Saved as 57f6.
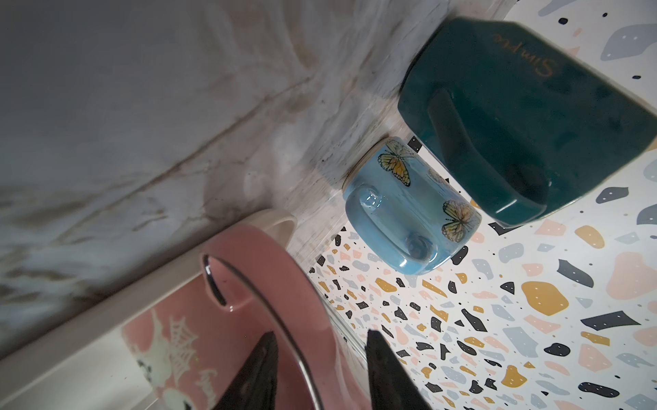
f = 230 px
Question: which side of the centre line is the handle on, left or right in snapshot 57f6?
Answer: right

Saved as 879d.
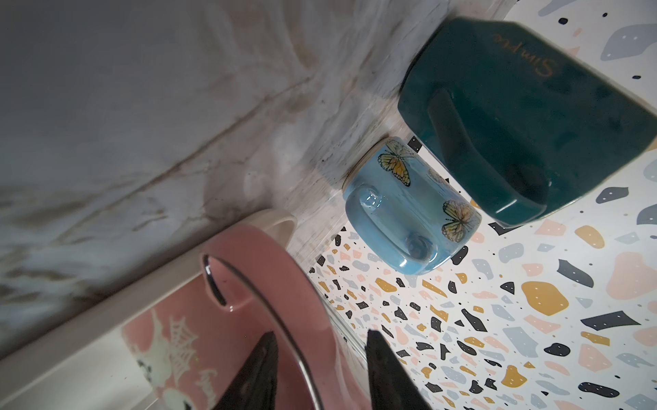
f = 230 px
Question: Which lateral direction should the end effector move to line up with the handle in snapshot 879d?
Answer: right

